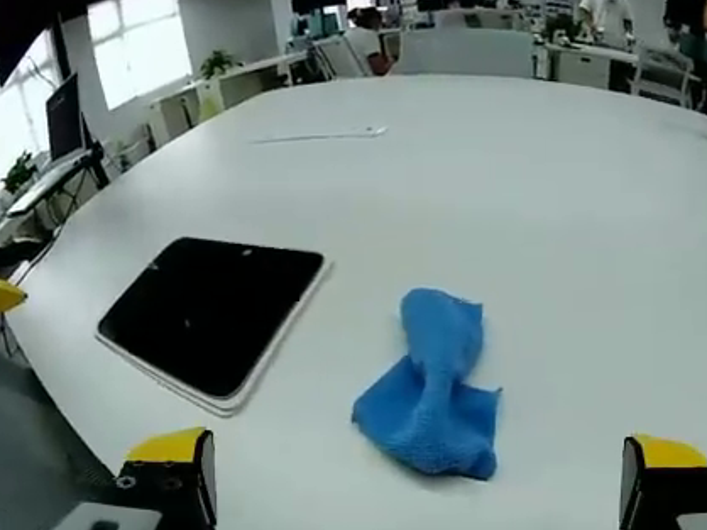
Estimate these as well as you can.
is the point at column 655, row 77 further away than 80 centimetres from cam
Yes or no?
Answer: Yes.
Out of the point at column 207, row 63 and the point at column 381, row 11, which one is the farther away?
Answer: point at column 207, row 63
Can you tell if the point at column 371, row 325 is more than 20 centimetres away from the camera? Yes or no?
Answer: Yes.
Find which of the point at column 454, row 246 and the point at column 655, row 317 lies farther from the camera.
Answer: point at column 454, row 246
what is distance between the point at column 655, row 77 and the point at column 469, row 222
Measure in centimeters. Just the number.
Answer: 321.2
